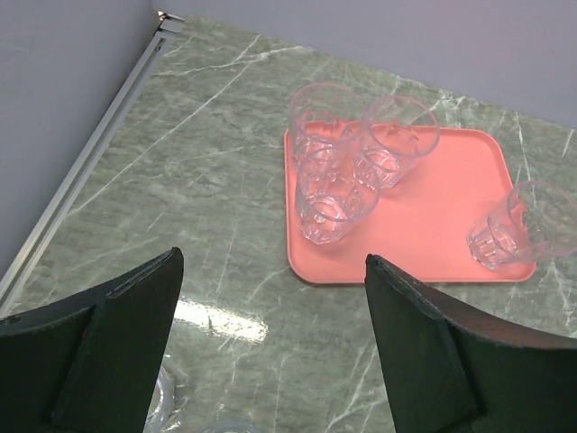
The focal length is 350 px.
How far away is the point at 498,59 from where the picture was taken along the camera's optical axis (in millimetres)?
486

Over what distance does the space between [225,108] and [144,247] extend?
0.216m

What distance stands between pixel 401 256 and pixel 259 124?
251 millimetres

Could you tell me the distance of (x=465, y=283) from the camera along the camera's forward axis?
0.418 metres

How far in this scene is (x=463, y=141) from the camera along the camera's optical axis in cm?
50.1

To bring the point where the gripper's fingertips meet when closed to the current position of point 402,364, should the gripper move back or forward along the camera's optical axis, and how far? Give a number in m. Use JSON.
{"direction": "back", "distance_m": 0.047}

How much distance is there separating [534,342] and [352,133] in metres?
0.445

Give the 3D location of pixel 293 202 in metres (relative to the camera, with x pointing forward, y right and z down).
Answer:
(0.431, 0.008, -0.020)

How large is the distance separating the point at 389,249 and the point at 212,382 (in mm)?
244

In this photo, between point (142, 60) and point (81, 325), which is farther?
point (142, 60)

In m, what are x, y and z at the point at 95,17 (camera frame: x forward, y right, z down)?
(0.432, -0.238, -0.249)

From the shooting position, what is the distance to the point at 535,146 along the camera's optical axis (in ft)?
1.704

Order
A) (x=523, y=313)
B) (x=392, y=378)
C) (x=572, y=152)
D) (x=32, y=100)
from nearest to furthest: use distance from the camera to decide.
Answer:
(x=392, y=378), (x=32, y=100), (x=523, y=313), (x=572, y=152)

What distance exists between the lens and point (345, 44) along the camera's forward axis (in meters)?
0.528

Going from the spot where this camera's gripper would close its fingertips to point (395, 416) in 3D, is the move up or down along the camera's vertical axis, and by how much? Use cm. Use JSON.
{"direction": "down", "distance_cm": 4.4}

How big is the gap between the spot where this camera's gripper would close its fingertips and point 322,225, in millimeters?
237

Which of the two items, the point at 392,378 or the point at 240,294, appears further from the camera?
the point at 240,294

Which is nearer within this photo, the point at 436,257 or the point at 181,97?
the point at 436,257

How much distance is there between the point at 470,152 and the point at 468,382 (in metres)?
0.499

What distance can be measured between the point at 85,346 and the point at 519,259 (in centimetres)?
45.6

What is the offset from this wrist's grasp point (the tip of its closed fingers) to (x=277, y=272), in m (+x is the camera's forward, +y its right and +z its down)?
(0.247, -0.005, 0.043)

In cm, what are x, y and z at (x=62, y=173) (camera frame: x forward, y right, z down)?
(44.0, -28.3, -5.7)

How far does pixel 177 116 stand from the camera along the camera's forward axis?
0.465 m

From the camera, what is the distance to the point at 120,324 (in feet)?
0.315

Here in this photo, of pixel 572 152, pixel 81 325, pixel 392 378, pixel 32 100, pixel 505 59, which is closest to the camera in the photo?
pixel 81 325

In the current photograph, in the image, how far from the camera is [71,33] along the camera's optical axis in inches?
15.83

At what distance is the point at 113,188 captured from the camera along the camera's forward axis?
0.414 meters
